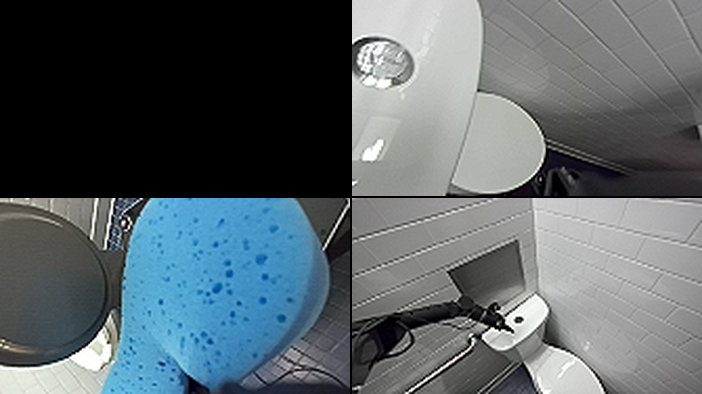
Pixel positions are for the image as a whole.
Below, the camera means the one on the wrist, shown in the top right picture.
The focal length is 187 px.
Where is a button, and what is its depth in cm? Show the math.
Pixel: (382, 61)
Opposite edges: (383, 38), (383, 86)
Span in pixels = 86 - 38 = 48 px
Physical span: about 5.3 cm
Depth = focal length * physical span / span in pixels = 187 * 5.3 / 48 = 20.6 cm
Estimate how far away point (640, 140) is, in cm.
118.5
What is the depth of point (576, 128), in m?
1.118
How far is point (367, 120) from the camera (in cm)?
18.1
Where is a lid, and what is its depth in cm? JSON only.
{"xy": [501, 146], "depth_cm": 72.0}
